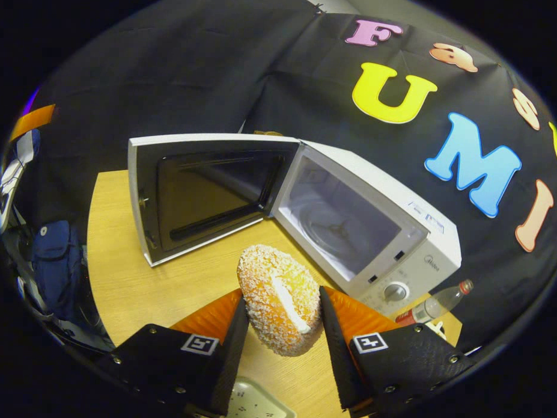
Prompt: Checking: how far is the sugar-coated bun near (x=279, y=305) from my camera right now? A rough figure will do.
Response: The sugar-coated bun near (x=279, y=305) sits about 10cm away.

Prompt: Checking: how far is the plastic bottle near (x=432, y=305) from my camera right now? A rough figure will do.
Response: The plastic bottle near (x=432, y=305) sits about 22cm away.

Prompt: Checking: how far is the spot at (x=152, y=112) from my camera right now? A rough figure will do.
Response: The spot at (x=152, y=112) sits about 90cm away.

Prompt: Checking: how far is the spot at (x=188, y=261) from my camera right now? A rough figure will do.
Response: The spot at (x=188, y=261) sits about 32cm away.

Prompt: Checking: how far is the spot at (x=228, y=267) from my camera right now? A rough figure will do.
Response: The spot at (x=228, y=267) sits about 34cm away.

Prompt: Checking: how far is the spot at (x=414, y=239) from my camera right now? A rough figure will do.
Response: The spot at (x=414, y=239) sits about 23cm away.

